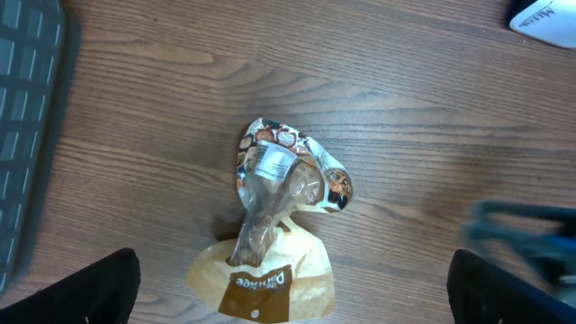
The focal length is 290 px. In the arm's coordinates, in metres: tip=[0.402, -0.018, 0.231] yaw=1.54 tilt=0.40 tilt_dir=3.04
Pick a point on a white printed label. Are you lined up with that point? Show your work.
White printed label: pixel (276, 157)
Where the gripper would land: (282, 186)
Offset right in the picture ≈ -0.005 m
Offset up in the picture ≈ 0.027 m
Picture right, in the arm's axes = (cos(yaw), sin(yaw)) = (cos(1.54), sin(1.54)) = (0.031, 1.000)
Picture up, in the arm's axes = (-sin(yaw), cos(yaw)) = (-1.000, 0.031)
Move = offset right · picture right + offset up · picture up = -0.005 · (0.031, 1.000) + 0.027 · (-1.000, 0.031) = (-0.027, -0.004) m
Goal = tip + move = (0.402, -0.018) + (-0.027, -0.004) = (0.375, -0.022) m
Length of the move = √((-0.027)² + (-0.004)²) = 0.027 m
Lined up (within 0.02 m)? 0.027 ≥ 0.02, so no
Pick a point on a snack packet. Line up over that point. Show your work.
Snack packet: pixel (258, 275)
Where the gripper would land: (282, 186)
Offset right in the picture ≈ -0.021 m
Offset up in the picture ≈ -0.090 m
Picture right, in the arm's axes = (cos(yaw), sin(yaw)) = (cos(1.54), sin(1.54)) = (0.031, 1.000)
Picture up, in the arm's axes = (-sin(yaw), cos(yaw)) = (-1.000, 0.031)
Move = offset right · picture right + offset up · picture up = -0.021 · (0.031, 1.000) + (-0.090) · (-1.000, 0.031) = (0.089, -0.024) m
Goal = tip + move = (0.402, -0.018) + (0.089, -0.024) = (0.491, -0.042) m
Length of the move = √(0.089² + (-0.024)²) = 0.092 m
Already lined up (within 0.02 m)? 0.092 ≥ 0.02, so no
